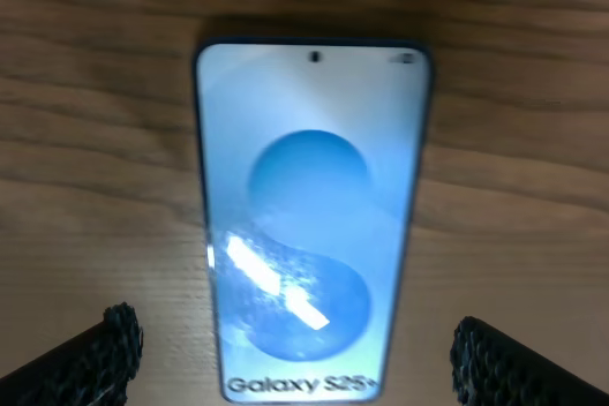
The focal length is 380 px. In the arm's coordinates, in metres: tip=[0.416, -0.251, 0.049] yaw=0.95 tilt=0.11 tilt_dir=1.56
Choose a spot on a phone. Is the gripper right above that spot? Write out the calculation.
Phone: pixel (310, 219)
Spot straight below the gripper: (281, 247)
Gap right in the image ≈ 0.011 m
Gap up in the image ≈ 0.012 m
Image right, in the arm's axes = (cos(yaw), sin(yaw)) = (cos(0.95), sin(0.95)) = (0.582, 0.813)
Image up, in the arm's axes = (-sin(yaw), cos(yaw)) = (-0.813, 0.582)
Move = gap right × image right + gap up × image up = 0.011 × (0.582, 0.813) + 0.012 × (-0.813, 0.582) = (-0.003, 0.016) m
New position = tip + move = (0.416, -0.251) + (-0.003, 0.016) = (0.413, -0.235) m
Length of the move = √((-0.003)² + 0.016²) = 0.016 m
Lined up (within 0.02 m)? 0.016 < 0.02, so yes
